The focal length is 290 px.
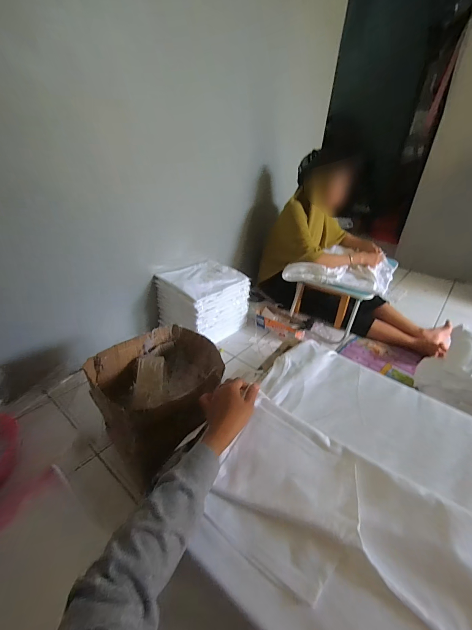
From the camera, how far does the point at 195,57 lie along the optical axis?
3.765 feet

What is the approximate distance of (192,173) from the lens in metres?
1.314

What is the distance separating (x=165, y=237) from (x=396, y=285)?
5.149 ft

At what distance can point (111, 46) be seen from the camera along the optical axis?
3.023ft

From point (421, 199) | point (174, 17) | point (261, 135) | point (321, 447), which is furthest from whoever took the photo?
point (421, 199)

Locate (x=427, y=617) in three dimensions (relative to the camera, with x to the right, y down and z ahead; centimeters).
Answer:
(21.8, 34.4, 32.9)

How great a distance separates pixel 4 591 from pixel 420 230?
2910mm

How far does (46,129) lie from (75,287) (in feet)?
1.628

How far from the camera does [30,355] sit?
0.958 metres

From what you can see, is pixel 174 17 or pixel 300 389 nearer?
pixel 300 389

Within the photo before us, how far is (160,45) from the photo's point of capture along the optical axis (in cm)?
103.9

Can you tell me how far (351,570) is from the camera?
369mm

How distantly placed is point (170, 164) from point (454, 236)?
2.208 metres

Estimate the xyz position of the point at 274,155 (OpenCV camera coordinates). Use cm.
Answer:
(21.1, -86.0, 156.5)

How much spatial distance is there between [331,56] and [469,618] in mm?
2144

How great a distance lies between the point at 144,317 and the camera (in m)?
1.302

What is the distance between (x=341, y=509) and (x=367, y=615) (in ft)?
0.344

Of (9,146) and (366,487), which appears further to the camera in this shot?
(9,146)

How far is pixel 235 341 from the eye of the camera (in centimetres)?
134.8

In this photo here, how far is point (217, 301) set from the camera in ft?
3.978

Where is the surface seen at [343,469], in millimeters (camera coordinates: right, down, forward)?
(170, 244, 457)

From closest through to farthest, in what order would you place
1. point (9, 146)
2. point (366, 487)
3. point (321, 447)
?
point (366, 487) < point (321, 447) < point (9, 146)

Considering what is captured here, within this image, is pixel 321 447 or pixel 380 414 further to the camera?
pixel 380 414
